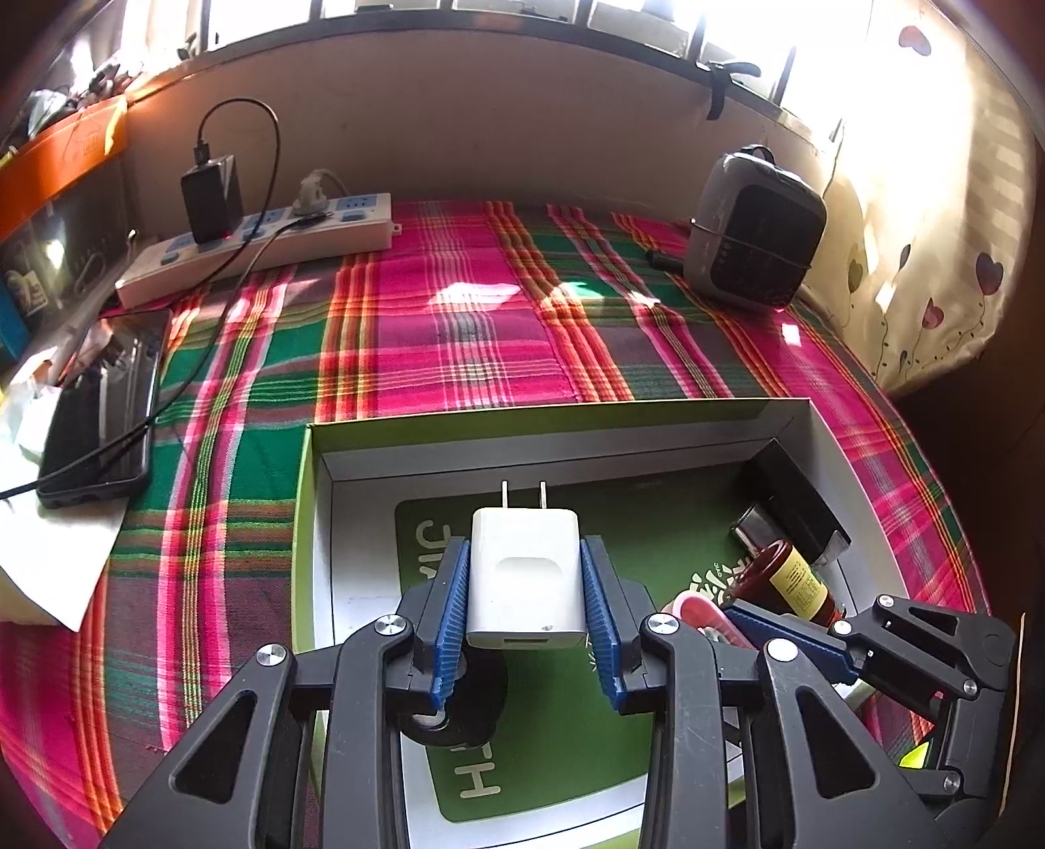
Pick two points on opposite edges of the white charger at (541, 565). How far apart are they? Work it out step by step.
Real span ≈ 3.0 cm
Edge pixels: (471, 565), (580, 565)
Span in the image = 580 - 471 = 109 px
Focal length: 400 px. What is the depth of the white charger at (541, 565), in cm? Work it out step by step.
Distance = focal length * real span / span in the image = 400 * 3.0 / 109 = 11.0 cm
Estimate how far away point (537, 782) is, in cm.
9.4
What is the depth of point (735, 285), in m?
0.279
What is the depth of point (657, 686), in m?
0.064
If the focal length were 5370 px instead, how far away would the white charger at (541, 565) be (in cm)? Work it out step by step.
Distance = focal length * real span / span in the image = 5370 * 3.0 / 109 = 147.8 cm
